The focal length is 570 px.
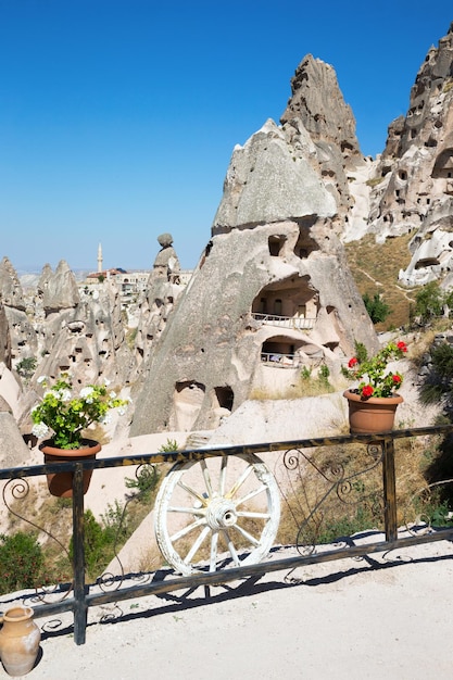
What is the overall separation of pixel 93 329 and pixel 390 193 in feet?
73.5

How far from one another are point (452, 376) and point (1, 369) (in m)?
13.3

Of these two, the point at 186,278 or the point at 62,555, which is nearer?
the point at 62,555

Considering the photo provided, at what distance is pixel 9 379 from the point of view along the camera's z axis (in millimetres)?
17719

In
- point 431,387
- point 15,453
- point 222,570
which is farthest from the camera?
point 15,453

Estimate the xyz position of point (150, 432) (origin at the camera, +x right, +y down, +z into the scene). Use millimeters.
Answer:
(-2030, 2480, 15258)

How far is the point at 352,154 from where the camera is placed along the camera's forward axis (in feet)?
161

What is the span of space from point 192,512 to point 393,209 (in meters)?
38.2

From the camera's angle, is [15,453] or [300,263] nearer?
[15,453]

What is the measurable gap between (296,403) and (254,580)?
757 cm

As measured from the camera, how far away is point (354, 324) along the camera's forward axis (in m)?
17.1

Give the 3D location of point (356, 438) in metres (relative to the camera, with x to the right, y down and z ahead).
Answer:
(0.79, 0.60, 3.46)

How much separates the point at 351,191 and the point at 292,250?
32.4 meters

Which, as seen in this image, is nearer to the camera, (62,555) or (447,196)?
(62,555)

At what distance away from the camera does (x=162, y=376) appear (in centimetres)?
1563

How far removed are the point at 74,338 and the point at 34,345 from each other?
995 cm

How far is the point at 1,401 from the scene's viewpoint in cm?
1379

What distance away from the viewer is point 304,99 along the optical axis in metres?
45.0

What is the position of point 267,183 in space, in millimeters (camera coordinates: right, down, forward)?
(1168, -4442, 16172)

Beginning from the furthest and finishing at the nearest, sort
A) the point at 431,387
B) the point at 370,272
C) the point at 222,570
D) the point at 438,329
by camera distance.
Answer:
the point at 370,272 → the point at 438,329 → the point at 431,387 → the point at 222,570

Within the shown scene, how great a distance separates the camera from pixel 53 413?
474cm

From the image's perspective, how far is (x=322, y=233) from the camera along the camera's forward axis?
1669cm

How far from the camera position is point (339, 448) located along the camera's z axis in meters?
8.07
